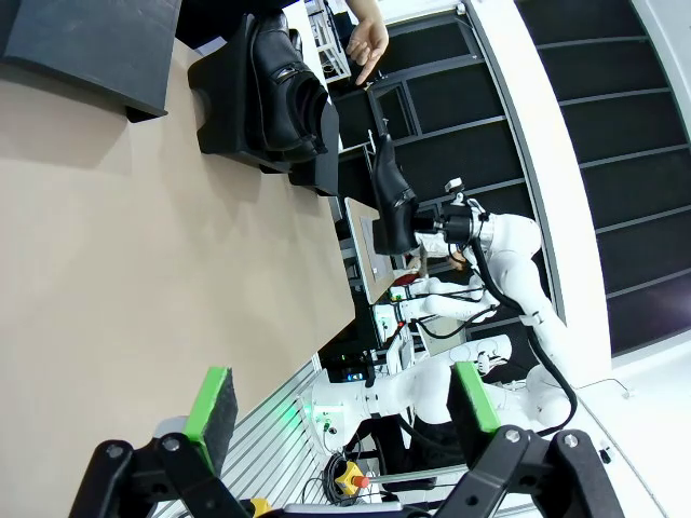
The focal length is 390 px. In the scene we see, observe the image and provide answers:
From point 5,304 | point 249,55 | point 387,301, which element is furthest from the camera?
point 387,301

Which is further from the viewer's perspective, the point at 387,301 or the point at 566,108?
the point at 566,108

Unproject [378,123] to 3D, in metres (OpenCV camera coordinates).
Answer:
(0.477, -1.990, 5.253)

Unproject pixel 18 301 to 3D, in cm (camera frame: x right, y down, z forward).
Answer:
(-25.4, 2.9, 22.8)

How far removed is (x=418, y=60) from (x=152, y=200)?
5445 mm

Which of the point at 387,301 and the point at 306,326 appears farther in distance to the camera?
the point at 387,301

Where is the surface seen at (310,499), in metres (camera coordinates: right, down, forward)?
(-0.088, 0.606, 0.887)

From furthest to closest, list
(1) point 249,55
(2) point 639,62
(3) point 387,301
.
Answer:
(2) point 639,62, (3) point 387,301, (1) point 249,55

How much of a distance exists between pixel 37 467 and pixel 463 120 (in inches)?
211.10

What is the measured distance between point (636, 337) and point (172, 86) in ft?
18.204

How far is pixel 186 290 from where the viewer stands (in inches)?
17.99

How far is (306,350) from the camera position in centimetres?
78.3

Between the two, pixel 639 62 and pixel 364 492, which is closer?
pixel 364 492

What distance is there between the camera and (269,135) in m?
0.579

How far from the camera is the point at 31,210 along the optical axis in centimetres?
25.4

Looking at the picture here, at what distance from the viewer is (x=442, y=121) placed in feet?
16.052

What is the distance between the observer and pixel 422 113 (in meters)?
4.965

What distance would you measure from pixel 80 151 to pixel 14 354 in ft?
0.686

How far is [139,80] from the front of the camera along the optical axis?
32.7cm

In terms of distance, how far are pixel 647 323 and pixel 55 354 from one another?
5.689 meters

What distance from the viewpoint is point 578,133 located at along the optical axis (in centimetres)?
413.8

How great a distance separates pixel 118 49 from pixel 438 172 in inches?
196.51

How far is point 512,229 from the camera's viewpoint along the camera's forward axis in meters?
0.838
